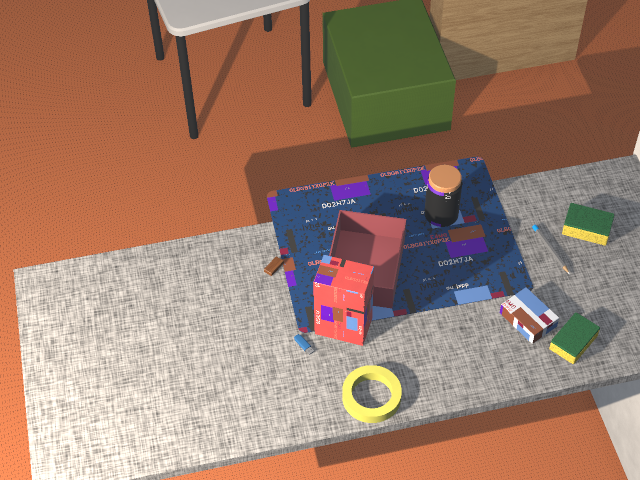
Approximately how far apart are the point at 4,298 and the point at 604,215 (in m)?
1.772

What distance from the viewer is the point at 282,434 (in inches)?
87.31

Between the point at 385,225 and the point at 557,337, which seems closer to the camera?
the point at 557,337

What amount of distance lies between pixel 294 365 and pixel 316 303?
13.5 centimetres

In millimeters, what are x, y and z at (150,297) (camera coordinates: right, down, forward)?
(-338, 115, 2410)

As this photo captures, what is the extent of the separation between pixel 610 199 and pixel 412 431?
917 mm

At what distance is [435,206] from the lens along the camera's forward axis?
2456 mm

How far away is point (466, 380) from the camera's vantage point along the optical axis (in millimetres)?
2283

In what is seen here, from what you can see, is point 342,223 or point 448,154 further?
point 448,154

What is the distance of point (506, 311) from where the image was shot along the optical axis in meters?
2.349

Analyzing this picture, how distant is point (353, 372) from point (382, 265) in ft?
0.893

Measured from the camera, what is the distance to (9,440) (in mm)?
3150

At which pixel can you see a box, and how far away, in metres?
(343,299), 2.228 metres

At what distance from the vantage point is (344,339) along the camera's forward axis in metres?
2.332

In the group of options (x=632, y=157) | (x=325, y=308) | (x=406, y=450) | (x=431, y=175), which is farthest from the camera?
(x=406, y=450)

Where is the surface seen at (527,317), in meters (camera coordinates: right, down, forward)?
(0.400, 0.150, 2.331)

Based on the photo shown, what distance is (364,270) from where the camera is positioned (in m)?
2.228

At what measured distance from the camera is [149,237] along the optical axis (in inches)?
140.03
